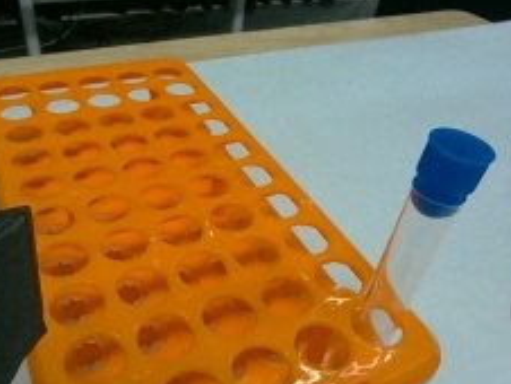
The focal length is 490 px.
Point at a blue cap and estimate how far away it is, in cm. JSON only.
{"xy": [457, 156], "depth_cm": 11.9}
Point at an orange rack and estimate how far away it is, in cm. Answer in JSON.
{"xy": [211, 371], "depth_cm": 14.9}
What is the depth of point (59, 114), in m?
0.256
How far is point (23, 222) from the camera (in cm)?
8.1
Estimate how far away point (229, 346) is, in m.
0.156
